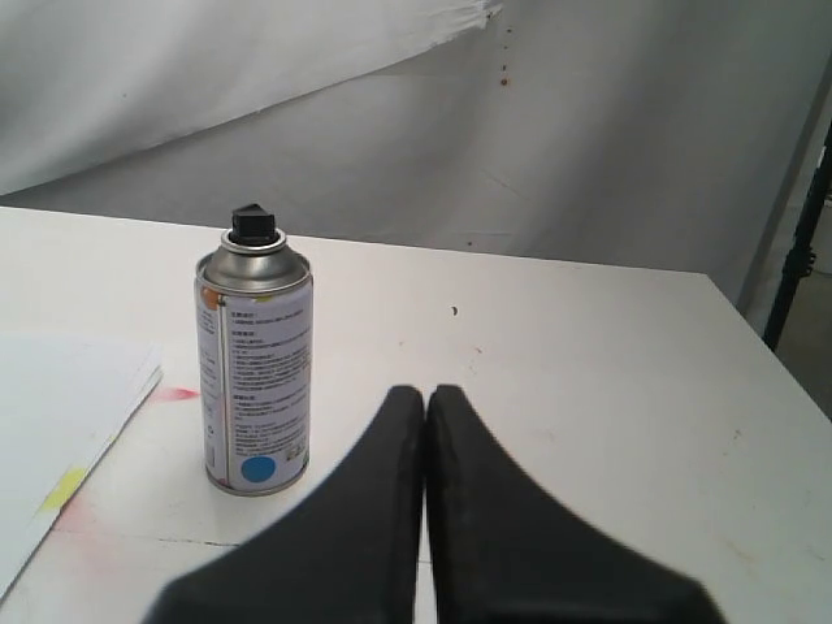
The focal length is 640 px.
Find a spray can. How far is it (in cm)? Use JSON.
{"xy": [256, 371], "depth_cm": 33.2}
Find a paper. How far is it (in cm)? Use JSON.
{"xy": [59, 421], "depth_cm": 40.3}
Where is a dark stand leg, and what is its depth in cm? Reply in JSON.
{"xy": [796, 248], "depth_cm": 102.7}
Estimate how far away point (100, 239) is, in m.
0.647
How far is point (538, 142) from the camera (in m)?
0.960
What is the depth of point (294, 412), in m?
0.360
